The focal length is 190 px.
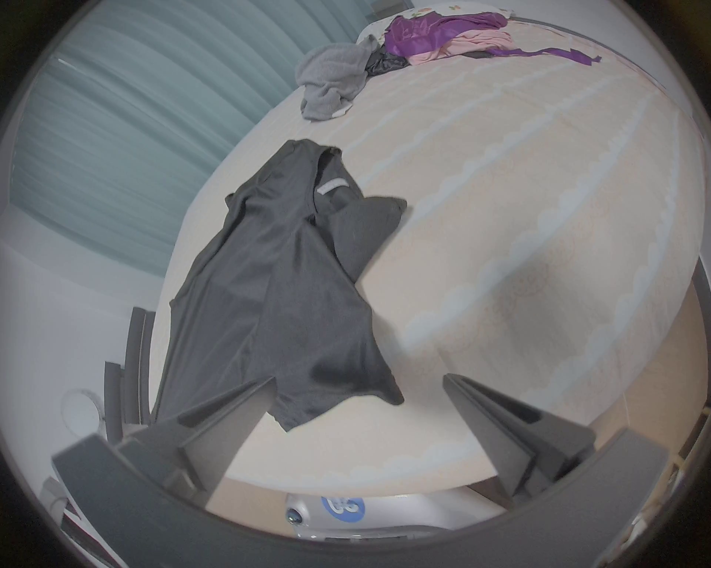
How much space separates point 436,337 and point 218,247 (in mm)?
394

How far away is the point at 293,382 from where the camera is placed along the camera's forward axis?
0.135 m

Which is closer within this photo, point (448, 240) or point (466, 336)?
point (466, 336)

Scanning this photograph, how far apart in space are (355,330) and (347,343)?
1.0cm

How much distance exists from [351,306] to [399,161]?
0.489 ft

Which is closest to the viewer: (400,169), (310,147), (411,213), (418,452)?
(418,452)

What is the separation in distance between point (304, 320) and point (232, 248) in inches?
9.23

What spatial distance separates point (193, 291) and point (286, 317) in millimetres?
336

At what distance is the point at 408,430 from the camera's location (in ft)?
0.320

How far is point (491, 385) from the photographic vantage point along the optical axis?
0.277ft

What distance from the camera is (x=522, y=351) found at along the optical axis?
81 millimetres

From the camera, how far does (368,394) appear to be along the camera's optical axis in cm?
11.6

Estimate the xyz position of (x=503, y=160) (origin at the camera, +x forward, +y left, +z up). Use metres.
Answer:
(0.115, -0.121, 0.101)

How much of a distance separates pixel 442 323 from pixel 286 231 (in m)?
0.191

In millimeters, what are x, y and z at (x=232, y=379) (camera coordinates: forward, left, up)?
(187, 144, -111)

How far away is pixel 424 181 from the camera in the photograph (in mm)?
147

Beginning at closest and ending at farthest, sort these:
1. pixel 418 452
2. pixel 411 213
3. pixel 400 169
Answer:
pixel 418 452 < pixel 411 213 < pixel 400 169

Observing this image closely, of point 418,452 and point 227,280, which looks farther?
point 227,280

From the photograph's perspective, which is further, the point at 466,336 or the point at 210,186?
the point at 210,186

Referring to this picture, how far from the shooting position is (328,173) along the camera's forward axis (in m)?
0.215

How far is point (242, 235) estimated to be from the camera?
11.01 inches

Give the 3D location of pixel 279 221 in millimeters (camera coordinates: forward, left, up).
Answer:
(232, 98, 82)

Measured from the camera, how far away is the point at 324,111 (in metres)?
0.267
